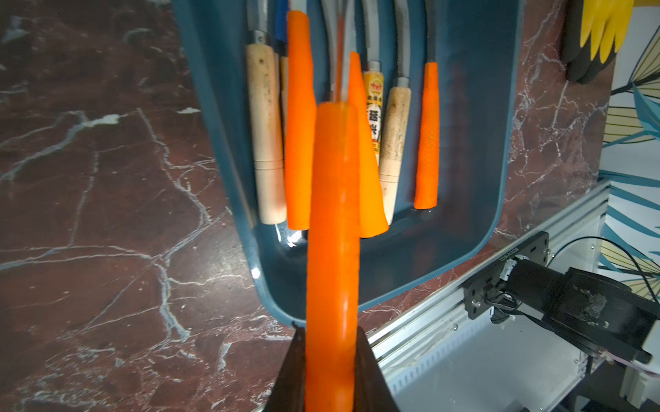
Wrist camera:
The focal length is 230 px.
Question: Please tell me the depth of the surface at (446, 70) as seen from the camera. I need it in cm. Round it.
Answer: 25 cm, roughly.

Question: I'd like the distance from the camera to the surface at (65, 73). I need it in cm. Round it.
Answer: About 15 cm.

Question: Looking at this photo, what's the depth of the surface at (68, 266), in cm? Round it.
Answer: The camera is 17 cm from the surface at (68, 266).

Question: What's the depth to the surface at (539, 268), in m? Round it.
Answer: Close to 0.36 m.

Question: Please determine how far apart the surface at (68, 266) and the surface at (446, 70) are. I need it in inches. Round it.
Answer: Approximately 15 in.

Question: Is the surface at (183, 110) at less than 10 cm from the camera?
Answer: Nope

